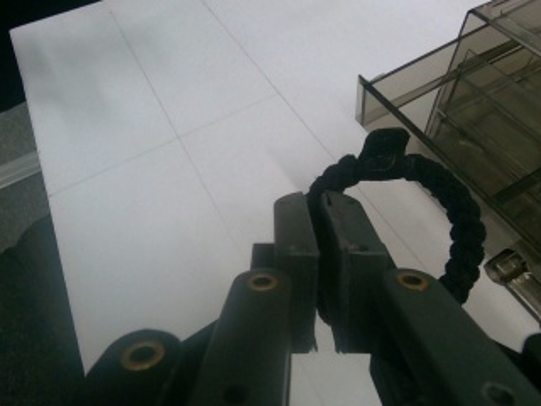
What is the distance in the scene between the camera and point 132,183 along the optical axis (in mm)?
276

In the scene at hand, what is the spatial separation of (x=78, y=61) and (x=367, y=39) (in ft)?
0.91

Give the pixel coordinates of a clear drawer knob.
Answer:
(535, 295)

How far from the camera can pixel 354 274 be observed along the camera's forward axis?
7.7 centimetres

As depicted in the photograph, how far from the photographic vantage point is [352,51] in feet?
1.08

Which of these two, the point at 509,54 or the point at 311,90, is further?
the point at 311,90

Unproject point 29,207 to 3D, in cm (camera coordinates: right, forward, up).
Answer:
(-70.7, 109.1, -1.2)

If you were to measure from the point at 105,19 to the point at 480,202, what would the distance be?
41.7 cm

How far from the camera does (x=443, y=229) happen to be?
228 mm

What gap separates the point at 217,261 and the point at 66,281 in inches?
3.87

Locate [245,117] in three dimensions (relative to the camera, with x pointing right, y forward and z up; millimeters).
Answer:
(-20, 299, 69)

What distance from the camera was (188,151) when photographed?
28.7 centimetres

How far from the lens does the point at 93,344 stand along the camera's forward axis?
0.706 feet

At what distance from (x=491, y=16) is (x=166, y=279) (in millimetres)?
230

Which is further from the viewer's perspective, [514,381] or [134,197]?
[134,197]

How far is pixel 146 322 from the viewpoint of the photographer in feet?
0.72

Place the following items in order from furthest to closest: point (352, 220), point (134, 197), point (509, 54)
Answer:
1. point (134, 197)
2. point (509, 54)
3. point (352, 220)

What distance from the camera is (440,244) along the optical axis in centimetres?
22.3
